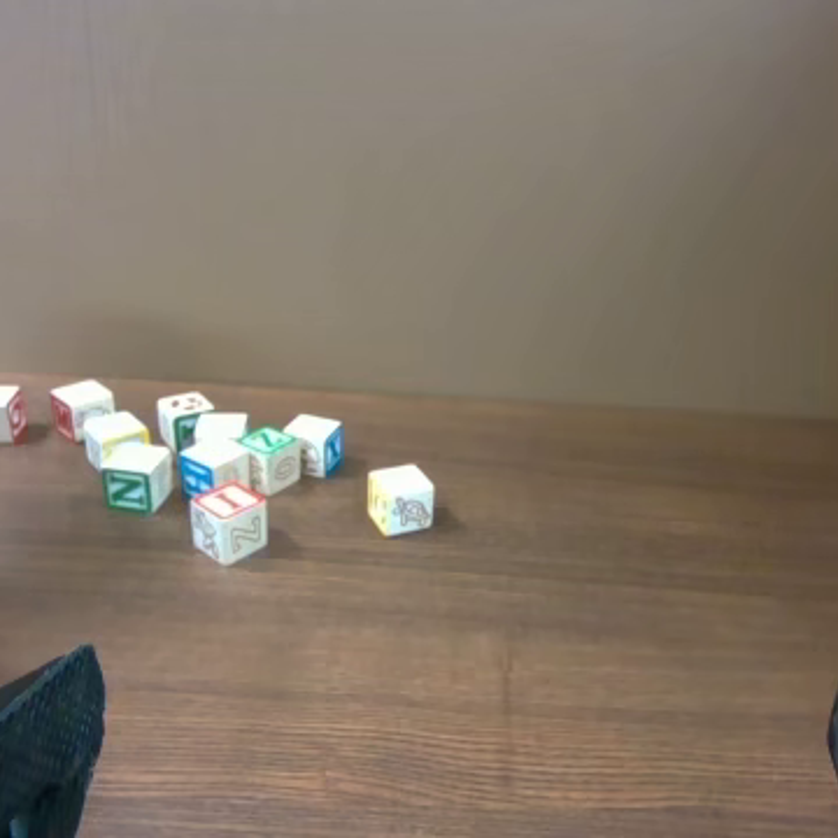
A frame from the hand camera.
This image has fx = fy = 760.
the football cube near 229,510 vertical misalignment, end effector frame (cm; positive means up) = -14
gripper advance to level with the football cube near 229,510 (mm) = 274
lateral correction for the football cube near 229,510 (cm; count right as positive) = -13
